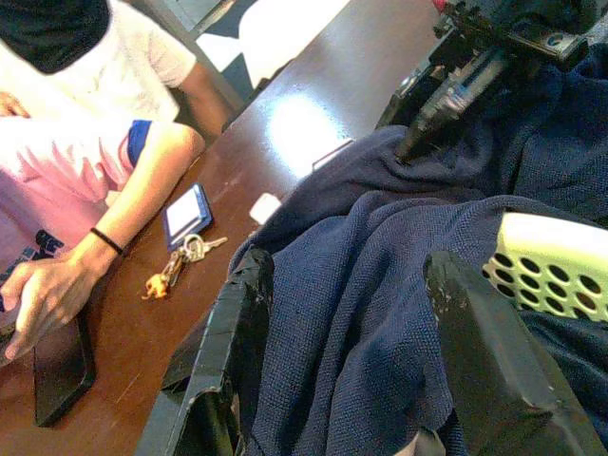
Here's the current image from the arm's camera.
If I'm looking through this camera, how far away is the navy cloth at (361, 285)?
Maybe 6.7 inches.
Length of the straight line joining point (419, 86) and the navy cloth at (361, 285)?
Estimated: 5.4 inches.
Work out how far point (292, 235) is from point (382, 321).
approx 2.6 inches
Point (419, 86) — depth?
Roughly 9.2 inches.
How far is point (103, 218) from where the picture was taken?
It's 19.8 inches away.
